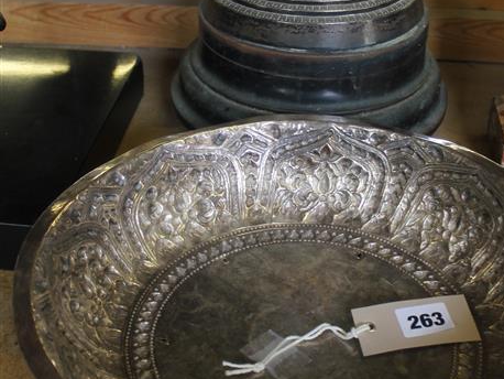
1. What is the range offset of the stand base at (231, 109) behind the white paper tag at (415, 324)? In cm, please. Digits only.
14.0
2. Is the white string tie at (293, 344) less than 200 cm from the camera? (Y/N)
Y
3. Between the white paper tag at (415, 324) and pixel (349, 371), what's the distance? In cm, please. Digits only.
5.1
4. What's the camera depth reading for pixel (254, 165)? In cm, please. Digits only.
82.1
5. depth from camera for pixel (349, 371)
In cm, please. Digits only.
71.3
